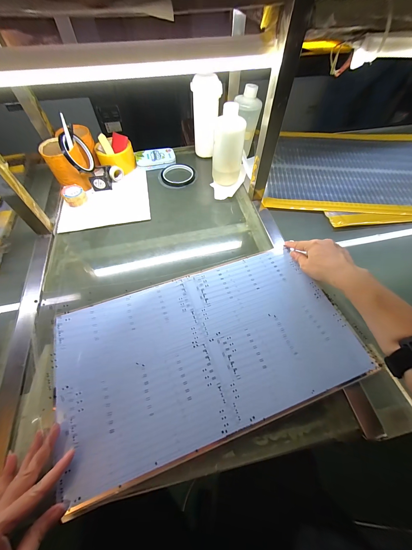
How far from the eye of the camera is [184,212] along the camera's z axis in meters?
0.520

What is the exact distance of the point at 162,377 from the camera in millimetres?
333

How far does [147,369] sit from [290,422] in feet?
0.724

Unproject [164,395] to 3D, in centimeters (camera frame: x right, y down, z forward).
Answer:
(-6.2, 17.9, 32.0)

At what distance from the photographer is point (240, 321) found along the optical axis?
1.233 ft

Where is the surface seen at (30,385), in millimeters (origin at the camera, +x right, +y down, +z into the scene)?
(-271, 171, 333)

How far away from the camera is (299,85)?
1.572 m

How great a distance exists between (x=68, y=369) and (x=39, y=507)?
14.7 centimetres

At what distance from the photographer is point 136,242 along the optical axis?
0.478m

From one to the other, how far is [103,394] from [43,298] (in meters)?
0.225

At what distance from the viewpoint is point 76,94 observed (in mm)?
875

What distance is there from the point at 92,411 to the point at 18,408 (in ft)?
0.380

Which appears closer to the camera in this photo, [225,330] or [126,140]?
[225,330]

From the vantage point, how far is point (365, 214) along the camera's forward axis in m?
0.520

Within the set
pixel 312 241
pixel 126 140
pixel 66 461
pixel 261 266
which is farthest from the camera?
pixel 126 140

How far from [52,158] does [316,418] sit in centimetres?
69.7

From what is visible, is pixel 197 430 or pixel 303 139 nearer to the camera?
pixel 197 430

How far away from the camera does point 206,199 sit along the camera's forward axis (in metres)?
0.544

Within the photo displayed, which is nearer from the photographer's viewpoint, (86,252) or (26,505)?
(26,505)

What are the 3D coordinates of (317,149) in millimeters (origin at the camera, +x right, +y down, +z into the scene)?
(353, -395, 683)

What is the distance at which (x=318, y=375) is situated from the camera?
12.81 inches

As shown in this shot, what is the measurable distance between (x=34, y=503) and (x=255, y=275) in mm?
424

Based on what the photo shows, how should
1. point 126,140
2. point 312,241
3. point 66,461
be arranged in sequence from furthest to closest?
point 126,140 → point 312,241 → point 66,461
